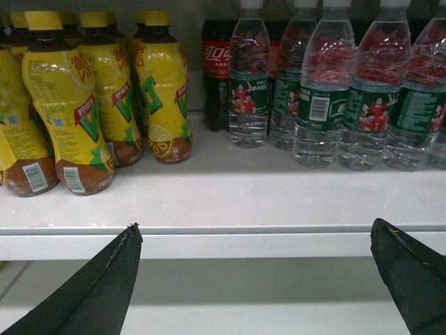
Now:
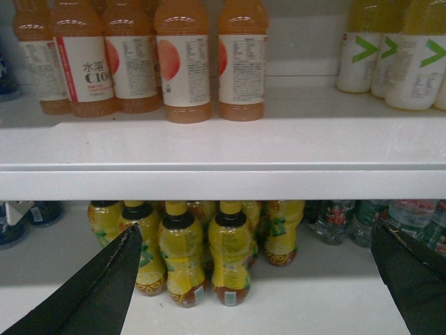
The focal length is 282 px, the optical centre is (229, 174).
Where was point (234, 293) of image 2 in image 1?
[75, 169]
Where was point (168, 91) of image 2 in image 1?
out of view
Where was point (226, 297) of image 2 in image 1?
[66, 176]
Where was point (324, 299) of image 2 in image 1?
[210, 191]
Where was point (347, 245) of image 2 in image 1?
[264, 147]
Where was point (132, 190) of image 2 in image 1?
out of view
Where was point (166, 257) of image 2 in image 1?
out of view
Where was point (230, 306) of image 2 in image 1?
[80, 194]
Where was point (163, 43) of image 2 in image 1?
out of view
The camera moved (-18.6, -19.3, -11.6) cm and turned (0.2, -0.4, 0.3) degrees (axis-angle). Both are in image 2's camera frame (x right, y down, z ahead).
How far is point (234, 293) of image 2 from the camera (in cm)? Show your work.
Same point in image 1: (75, 169)
Lens distortion: small
Corrected for the turn = (75, 169) rotated by (-0.2, 0.4, -0.3) degrees = (78, 171)
Parallax in x = 78 - 234 = -156 px
Pixels from centre = 78 - 229 = -151 px
Depth = (focal length * move right - pixels from centre * move ahead) / parallax = (282 * (-18.6) - (-151) * (-11.6)) / (-156) = (-5245.2 - 1751.6) / (-156) = -6996.8 / (-156) = 44.9 cm
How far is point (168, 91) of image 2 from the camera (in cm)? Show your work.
Same point in image 1: out of view, so can't triangulate
Depth ~ 35.2 cm
